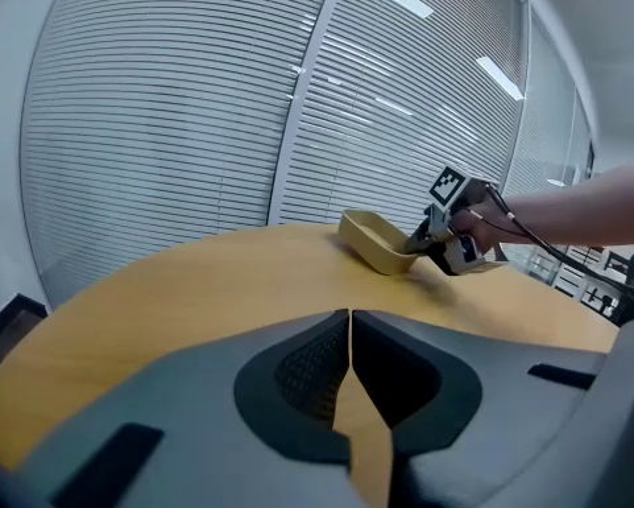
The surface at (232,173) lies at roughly 54.6 centimeters from the camera.
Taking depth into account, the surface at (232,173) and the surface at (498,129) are 123.5 centimeters apart.
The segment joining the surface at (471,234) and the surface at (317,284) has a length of 23.4 centimeters.
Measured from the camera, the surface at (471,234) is 22.6 centimeters away.
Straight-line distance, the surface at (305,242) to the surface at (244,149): 34.2 centimeters.
